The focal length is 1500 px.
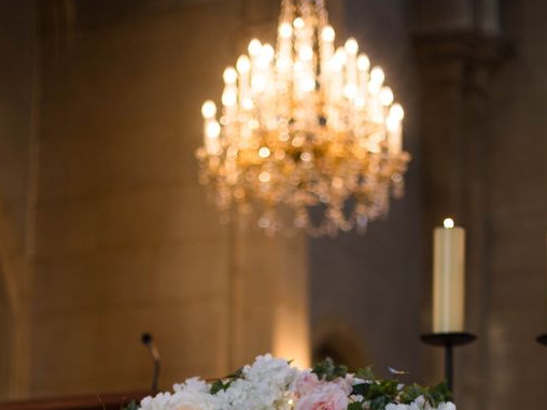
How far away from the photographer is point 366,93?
375 inches

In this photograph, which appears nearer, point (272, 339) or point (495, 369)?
point (272, 339)

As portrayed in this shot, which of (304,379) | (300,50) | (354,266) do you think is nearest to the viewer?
(304,379)

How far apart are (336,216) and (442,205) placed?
135 inches

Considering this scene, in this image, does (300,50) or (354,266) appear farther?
(354,266)

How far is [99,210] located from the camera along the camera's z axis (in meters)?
10.5

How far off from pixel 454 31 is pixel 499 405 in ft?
10.8

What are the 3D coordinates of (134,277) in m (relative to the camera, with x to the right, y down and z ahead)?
(-0.95, 0.49, 10.27)

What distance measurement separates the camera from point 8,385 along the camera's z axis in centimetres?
1017

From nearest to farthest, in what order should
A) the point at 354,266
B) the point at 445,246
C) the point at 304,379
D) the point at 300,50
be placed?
the point at 304,379 < the point at 445,246 < the point at 300,50 < the point at 354,266

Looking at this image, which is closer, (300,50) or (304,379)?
(304,379)

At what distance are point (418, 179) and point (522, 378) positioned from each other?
78.0 inches

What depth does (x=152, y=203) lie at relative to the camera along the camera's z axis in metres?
10.4

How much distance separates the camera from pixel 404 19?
13.3 meters

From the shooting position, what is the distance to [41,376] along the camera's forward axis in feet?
33.9

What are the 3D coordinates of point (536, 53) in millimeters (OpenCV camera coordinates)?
(2385, -1376, 13596)

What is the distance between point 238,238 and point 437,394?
23.2 feet

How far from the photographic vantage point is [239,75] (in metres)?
9.71

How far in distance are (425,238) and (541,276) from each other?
106cm

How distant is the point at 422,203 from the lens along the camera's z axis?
13356 mm

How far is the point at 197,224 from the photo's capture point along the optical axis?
10184 millimetres

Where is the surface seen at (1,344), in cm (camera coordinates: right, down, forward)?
(-185, 95, 1025)

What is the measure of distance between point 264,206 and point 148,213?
879 millimetres
